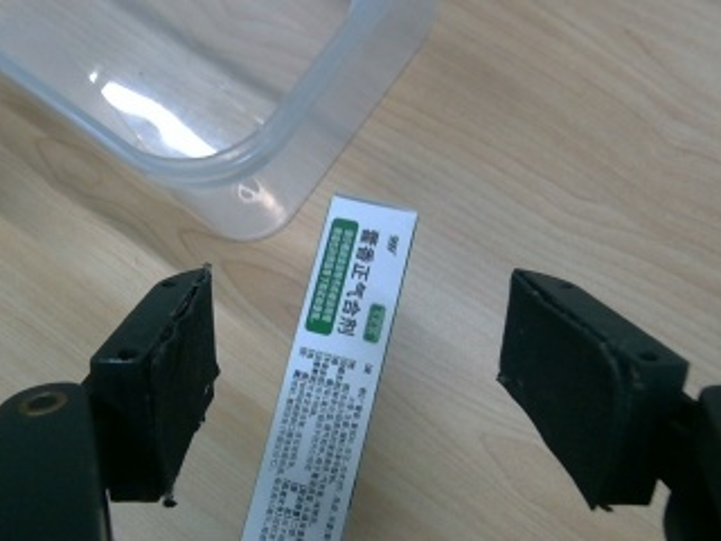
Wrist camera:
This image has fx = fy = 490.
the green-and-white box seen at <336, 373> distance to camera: 14.2 cm.
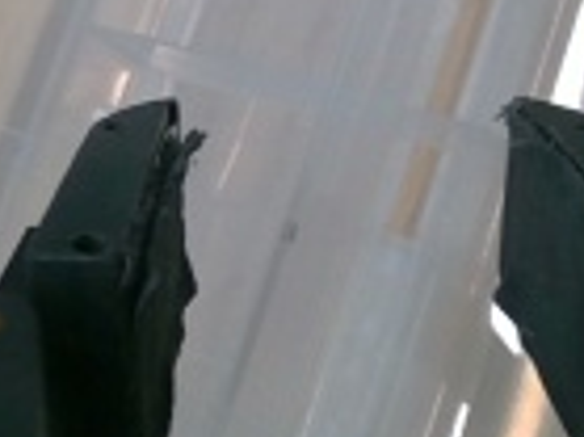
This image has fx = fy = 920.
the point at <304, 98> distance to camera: 32.9 cm.
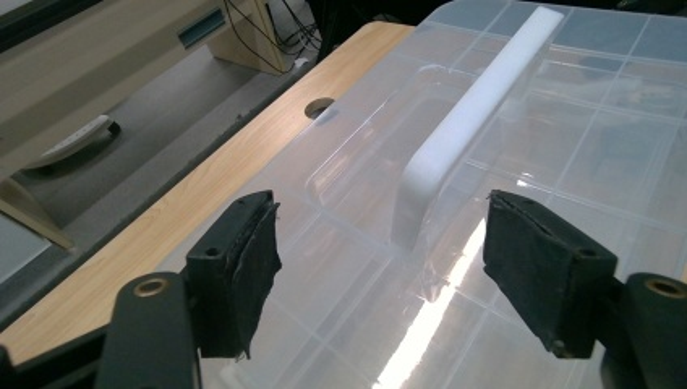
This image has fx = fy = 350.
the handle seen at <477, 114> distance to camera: 12.5 cm.
